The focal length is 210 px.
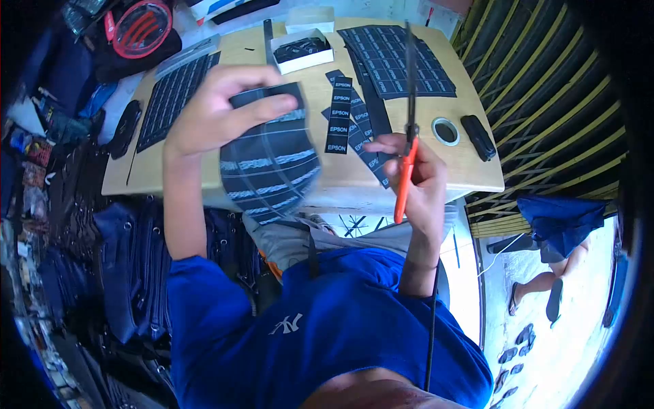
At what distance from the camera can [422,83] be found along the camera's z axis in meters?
0.38

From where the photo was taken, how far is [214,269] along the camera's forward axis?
301 millimetres

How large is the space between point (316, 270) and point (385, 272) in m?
0.17

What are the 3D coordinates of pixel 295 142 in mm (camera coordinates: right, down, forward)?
(-16, -53, 166)

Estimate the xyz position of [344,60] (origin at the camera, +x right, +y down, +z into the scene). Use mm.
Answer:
(72, -350, 411)

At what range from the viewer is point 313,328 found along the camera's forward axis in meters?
0.22

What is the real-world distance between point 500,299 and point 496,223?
2.139 feet

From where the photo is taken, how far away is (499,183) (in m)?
0.32

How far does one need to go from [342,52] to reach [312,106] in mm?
199

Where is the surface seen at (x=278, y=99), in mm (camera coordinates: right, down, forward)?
(-27, -79, 138)

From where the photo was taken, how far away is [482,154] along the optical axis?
32.1 centimetres

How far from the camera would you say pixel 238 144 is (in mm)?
178

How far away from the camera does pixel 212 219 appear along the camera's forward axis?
2.636 ft

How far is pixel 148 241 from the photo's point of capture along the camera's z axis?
48.1 cm

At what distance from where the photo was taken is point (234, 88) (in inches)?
5.59
